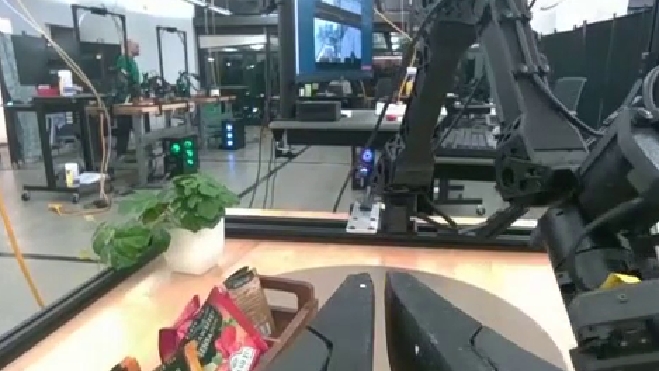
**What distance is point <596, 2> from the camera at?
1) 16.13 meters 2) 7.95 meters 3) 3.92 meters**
3) 3.92 meters

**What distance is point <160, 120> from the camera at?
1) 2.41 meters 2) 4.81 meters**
2) 4.81 meters

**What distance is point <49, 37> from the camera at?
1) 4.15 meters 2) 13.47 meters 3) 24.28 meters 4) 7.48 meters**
1) 4.15 meters

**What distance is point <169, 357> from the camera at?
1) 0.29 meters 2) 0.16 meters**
1) 0.29 meters

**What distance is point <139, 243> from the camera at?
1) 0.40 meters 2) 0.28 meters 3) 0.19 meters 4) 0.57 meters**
4) 0.57 meters

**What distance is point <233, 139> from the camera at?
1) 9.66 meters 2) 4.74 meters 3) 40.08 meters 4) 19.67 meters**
2) 4.74 meters

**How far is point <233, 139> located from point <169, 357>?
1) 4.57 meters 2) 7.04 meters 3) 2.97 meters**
1) 4.57 meters

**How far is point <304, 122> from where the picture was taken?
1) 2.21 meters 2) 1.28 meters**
2) 1.28 meters

